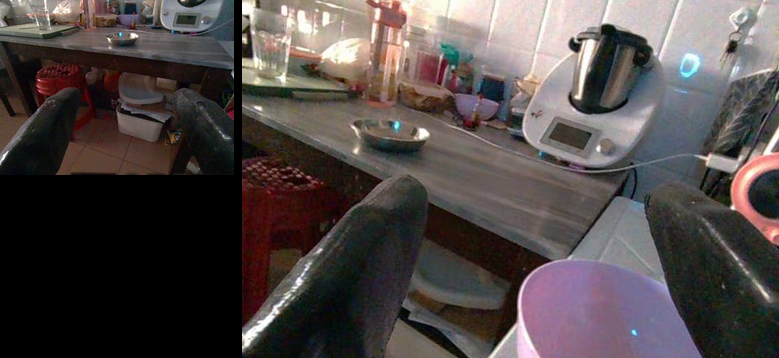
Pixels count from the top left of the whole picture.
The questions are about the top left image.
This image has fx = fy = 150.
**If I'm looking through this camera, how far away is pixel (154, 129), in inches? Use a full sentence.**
Seen from the camera, pixel (154, 129) lies at a depth of 34.7 inches.

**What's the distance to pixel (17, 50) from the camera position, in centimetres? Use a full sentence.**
The distance from the camera to pixel (17, 50) is 69.0 centimetres.

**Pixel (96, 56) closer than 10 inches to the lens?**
No

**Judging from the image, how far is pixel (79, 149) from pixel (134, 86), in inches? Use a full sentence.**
As the crow flies, pixel (79, 149) to pixel (134, 86) is 21.1 inches.

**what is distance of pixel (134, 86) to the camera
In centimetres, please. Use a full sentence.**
Measured from the camera, pixel (134, 86) is 103.1 centimetres away.

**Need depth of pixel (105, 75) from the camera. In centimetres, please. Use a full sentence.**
The camera sees pixel (105, 75) at a depth of 116.2 centimetres.

